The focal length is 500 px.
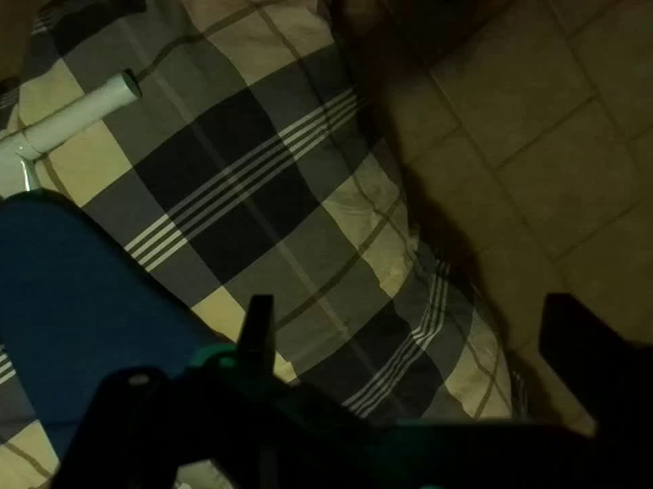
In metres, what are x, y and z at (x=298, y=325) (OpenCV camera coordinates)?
(-0.032, 0.094, 0.577)

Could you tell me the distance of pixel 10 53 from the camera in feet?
3.752

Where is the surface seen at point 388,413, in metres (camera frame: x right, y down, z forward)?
(0.078, 0.212, 0.625)

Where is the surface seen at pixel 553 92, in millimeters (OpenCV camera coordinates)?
(550, -369, 1225)

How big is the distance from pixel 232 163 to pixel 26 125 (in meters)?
0.211

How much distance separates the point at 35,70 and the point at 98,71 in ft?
0.217

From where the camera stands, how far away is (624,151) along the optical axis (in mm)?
1274

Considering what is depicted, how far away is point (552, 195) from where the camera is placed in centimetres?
129.5

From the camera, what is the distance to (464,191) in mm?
1282

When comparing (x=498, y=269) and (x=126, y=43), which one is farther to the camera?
(x=498, y=269)

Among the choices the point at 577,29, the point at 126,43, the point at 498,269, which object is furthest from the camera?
the point at 498,269

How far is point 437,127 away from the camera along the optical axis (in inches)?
48.54

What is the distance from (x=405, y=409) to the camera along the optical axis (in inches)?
24.94

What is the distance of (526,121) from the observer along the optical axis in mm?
1241

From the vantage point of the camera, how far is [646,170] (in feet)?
4.236

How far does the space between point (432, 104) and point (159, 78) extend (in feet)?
2.789

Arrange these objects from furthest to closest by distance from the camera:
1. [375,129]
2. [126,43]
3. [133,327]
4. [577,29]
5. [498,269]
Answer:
1. [498,269]
2. [577,29]
3. [375,129]
4. [133,327]
5. [126,43]

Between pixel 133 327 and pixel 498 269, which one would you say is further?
pixel 498 269

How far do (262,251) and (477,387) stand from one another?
381 mm

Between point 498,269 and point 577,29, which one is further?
point 498,269

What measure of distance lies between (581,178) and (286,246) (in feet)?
3.349

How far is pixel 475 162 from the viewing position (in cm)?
126.1

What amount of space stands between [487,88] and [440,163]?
0.206 metres
